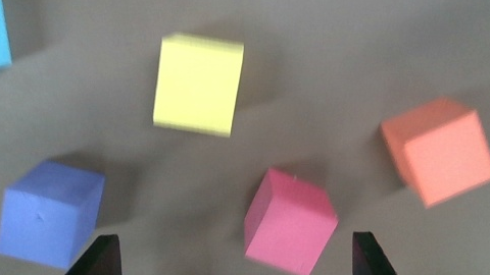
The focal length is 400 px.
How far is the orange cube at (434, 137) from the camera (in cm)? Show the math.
Physical size ≈ 8.1 cm
Opposite edges: (421, 106), (459, 194)
Size in the image = √((459 - 421)² + (194 - 106)²) = 96 px
Depth = focal length · physical size / size in the image = 400 · 8.1 / 96 = 33.8 cm
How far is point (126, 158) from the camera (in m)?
0.367
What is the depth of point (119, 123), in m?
0.358
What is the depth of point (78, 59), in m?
0.343
